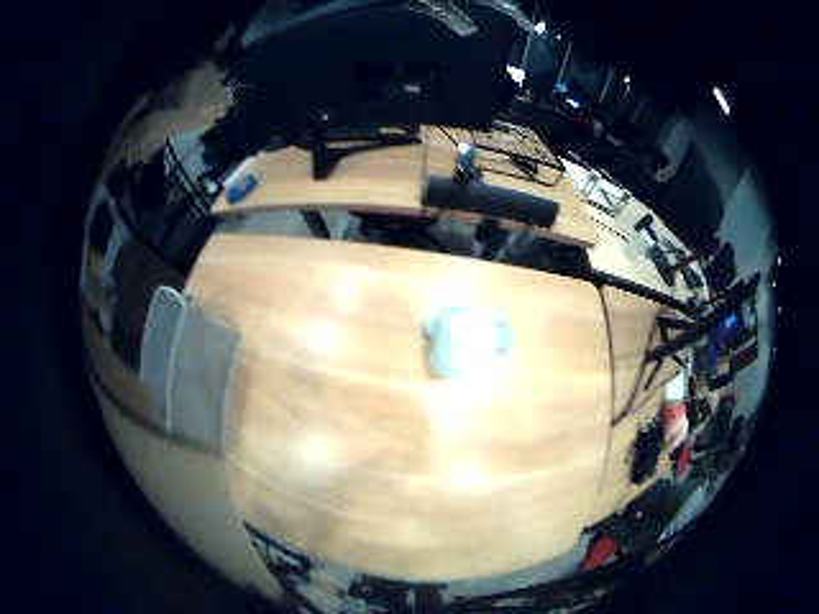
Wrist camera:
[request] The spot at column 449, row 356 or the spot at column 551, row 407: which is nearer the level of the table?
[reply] the spot at column 551, row 407
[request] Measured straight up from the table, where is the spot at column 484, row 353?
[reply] 85mm
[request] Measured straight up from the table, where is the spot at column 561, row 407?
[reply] 0mm
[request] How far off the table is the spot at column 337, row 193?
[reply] 68mm
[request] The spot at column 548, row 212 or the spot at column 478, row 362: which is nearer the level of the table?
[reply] the spot at column 478, row 362
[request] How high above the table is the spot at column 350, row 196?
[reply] 68mm
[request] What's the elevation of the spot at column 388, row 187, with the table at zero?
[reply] 69mm
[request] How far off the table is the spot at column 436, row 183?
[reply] 119mm
